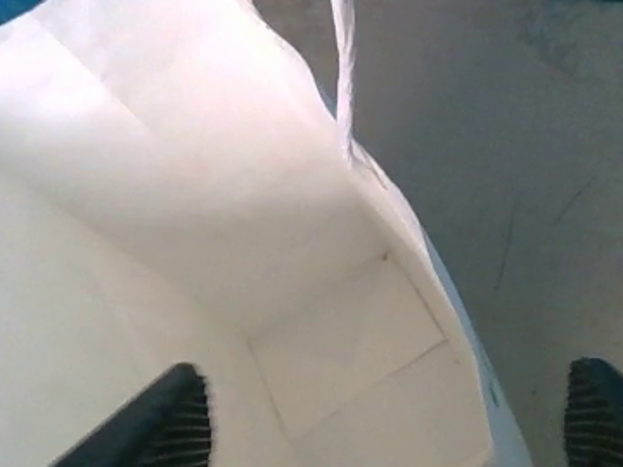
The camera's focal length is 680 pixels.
The spot at pixel (469, 28) is at a depth of 49.2 cm.
As the crow flies, the spot at pixel (256, 364) to the spot at pixel (513, 151) is 21.1 cm.
The scene depth at the spot at pixel (256, 364) is 42.9 cm.
The distance between the lens and the spot at pixel (513, 151) is 43.1 cm.
The scene depth at the spot at pixel (33, 381) is 23.7 cm.
